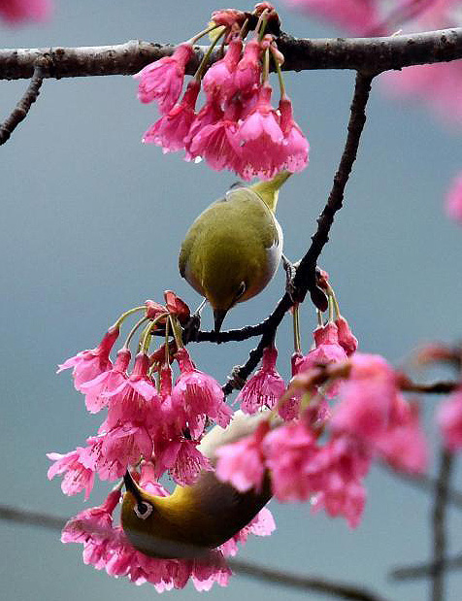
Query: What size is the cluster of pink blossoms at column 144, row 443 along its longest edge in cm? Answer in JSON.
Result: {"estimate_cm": 12.0}
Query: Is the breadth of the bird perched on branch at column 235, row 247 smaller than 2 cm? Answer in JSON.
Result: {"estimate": false}
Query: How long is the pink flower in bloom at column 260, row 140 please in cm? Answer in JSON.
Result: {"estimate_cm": 3.7}
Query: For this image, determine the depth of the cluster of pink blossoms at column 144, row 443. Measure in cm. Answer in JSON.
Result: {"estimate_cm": 61.5}
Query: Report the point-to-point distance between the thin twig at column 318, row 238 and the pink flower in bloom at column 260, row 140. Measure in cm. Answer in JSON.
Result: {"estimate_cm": 10.5}
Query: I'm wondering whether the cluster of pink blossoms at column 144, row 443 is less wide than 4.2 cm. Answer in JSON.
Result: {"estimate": false}
